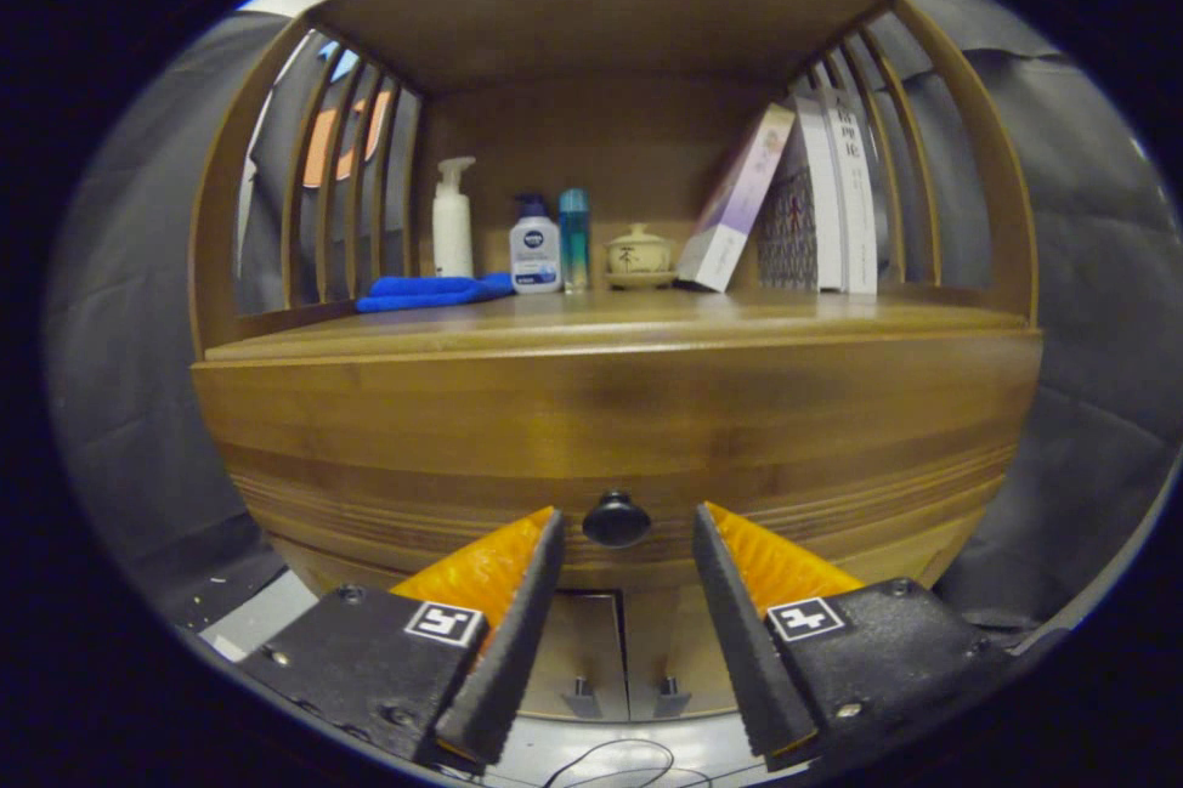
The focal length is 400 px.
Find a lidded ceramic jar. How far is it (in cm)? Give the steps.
Position in the image: (639, 255)
Opposite edges: (606, 256), (673, 256)
Apparent size = 673 - 606 = 67 px
Real size ~ 7.6 cm
Depth = focal length * real size / apparent size = 400 * 7.6 / 67 = 45.4 cm
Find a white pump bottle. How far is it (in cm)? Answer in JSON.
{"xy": [452, 219], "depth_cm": 39.9}
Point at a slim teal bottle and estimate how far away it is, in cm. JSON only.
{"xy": [573, 236], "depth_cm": 45.6}
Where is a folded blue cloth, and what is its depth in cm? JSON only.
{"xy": [430, 292], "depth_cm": 35.8}
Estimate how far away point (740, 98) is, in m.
0.434
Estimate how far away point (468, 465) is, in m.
0.163
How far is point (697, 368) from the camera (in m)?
0.153
